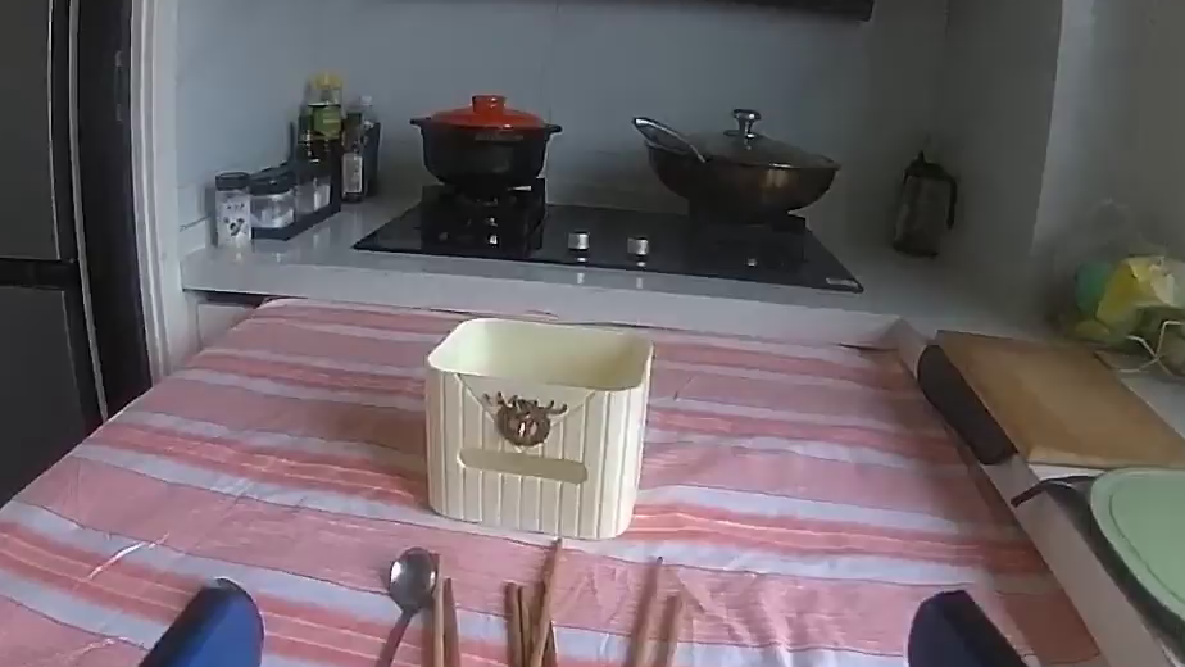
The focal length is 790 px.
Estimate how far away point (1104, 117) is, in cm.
93.5
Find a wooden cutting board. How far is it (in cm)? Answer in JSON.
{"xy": [1054, 395], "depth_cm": 70.4}
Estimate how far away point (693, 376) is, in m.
0.887
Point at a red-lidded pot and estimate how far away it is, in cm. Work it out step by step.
Pixel: (484, 146)
Edges: (424, 160), (556, 125)
Apparent span = √((556 − 424)² + (160 − 125)²) = 137 px
True span ≈ 22.1 cm
Distance = focal length × true span ÷ apparent span = 790 × 22.1 ÷ 137 = 127.4 cm
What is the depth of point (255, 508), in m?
0.578
